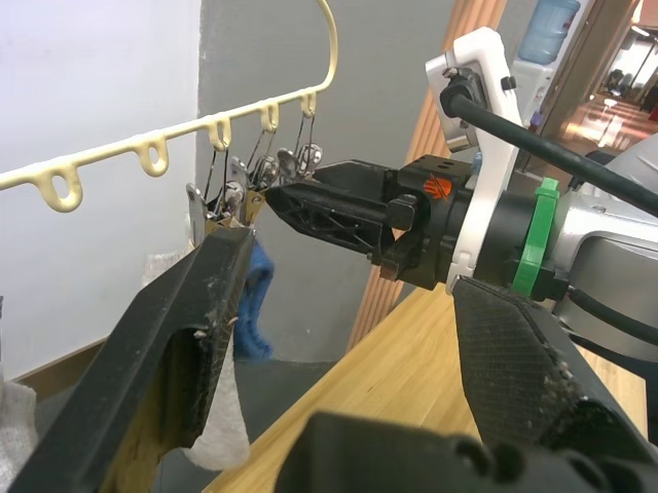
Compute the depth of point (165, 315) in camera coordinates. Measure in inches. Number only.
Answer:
2.6
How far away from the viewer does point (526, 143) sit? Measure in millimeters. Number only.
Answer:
137
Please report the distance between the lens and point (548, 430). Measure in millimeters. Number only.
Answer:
65
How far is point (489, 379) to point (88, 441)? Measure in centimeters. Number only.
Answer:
7.0
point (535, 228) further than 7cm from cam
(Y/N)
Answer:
Y
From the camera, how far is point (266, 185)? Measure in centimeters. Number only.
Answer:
17.4
